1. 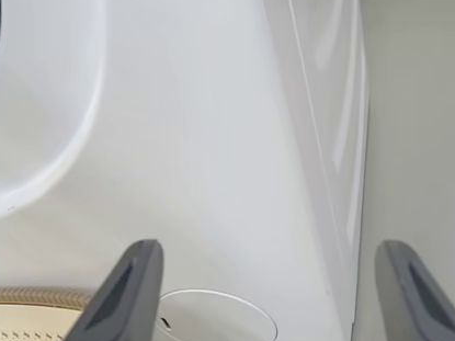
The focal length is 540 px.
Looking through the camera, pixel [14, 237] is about 0.43 m away.
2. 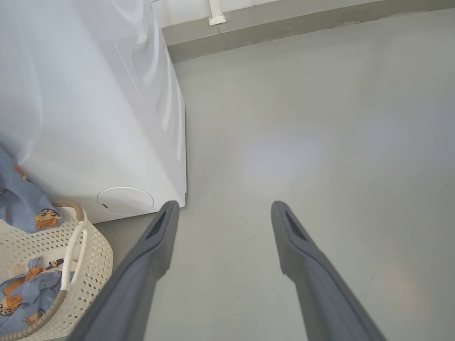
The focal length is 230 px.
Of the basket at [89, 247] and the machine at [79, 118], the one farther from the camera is the basket.
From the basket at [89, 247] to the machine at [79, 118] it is 0.21 m.
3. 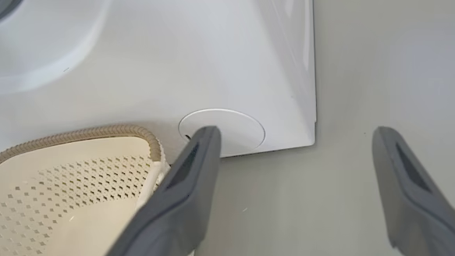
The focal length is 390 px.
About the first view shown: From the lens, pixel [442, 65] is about 0.77 m away.
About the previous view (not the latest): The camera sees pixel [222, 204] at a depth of 0.52 m.
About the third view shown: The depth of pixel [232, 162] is 0.57 m.
